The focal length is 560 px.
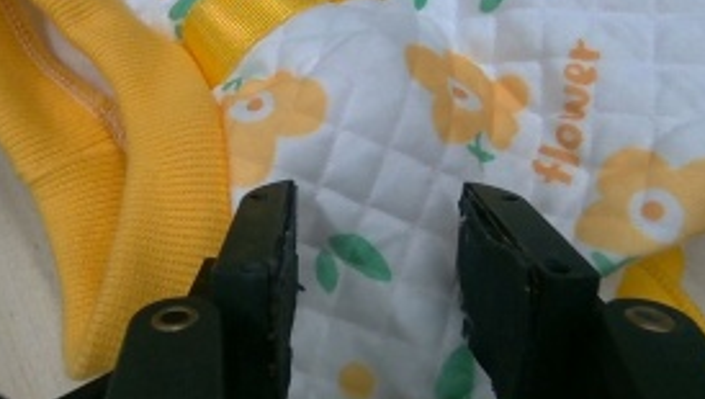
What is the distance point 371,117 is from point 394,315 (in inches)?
1.29

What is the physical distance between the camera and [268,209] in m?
0.081

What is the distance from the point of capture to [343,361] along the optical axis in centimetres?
9.2

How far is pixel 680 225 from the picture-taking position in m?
0.118

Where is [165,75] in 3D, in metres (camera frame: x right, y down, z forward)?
(-0.036, -0.024, 0.104)

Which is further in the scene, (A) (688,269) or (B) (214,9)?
(A) (688,269)

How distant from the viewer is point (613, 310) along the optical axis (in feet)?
0.226

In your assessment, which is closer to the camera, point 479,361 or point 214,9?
point 479,361

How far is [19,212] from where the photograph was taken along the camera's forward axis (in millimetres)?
144

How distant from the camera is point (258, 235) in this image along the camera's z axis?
7.5 centimetres

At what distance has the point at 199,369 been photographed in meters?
0.058

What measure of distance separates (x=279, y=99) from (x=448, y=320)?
47 mm

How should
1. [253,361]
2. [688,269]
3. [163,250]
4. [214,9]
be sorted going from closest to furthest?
[253,361]
[163,250]
[214,9]
[688,269]

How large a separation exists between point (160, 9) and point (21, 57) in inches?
1.22

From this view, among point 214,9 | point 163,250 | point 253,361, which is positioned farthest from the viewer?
point 214,9

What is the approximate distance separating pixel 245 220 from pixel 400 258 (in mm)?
28

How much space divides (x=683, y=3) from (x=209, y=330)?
0.128m

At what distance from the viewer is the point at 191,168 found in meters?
0.093

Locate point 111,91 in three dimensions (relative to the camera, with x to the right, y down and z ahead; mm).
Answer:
(-47, -21, 107)

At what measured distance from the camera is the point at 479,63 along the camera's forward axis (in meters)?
0.115

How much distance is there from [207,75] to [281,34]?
1.8cm

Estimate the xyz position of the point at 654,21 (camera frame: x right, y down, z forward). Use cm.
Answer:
(6.9, -4.0, 12.9)

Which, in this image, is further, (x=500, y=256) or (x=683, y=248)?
(x=683, y=248)
